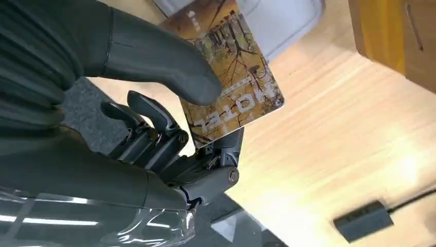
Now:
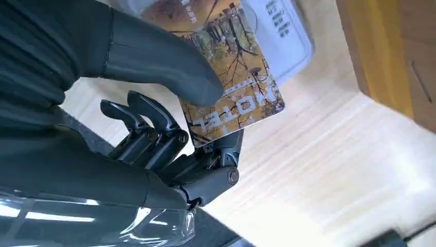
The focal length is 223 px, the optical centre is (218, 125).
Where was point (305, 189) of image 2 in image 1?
[295, 153]
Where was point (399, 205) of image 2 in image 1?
[386, 177]
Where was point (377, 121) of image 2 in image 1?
[372, 86]
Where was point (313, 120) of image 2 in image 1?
[307, 80]
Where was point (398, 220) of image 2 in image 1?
[383, 192]
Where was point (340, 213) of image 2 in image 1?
[328, 181]
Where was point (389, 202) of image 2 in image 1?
[377, 173]
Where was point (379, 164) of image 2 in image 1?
[371, 133]
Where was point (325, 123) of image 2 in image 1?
[319, 84]
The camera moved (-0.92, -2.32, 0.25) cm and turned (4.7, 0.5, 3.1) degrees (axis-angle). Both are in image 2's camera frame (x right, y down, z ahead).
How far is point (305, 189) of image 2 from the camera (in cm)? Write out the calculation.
Same point in image 1: (295, 153)
Lens distortion: small
Corrected for the turn = (295, 153) rotated by (-4.7, -0.5, -3.1) degrees = (296, 167)
Disparity in y = 167 − 189 = -22 px
Pixels from centre = 167 − 125 = 42 px
Depth = (focal length × move down − pixels from centre × move ahead) ÷ disparity = (223 × (-2.32) − 42 × 0.25) ÷ (-22) = (-517.36 − 10.5) ÷ (-22) = -527.86 ÷ (-22) = 24.0 cm
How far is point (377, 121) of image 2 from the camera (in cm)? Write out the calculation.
Same point in image 1: (372, 86)
Lens distortion: small
Corrected for the turn = (372, 86) rotated by (-4.7, -0.5, -3.1) degrees = (365, 97)
Disparity in y = 97 − 121 = -24 px
Pixels from centre = 97 − 125 = -28 px
Depth = (focal length × move down − pixels from centre × move ahead) ÷ disparity = (223 × (-2.32) − (-28) × 0.25) ÷ (-24) = (-517.36 − (-7)) ÷ (-24) = -510.36 ÷ (-24) = 21.3 cm
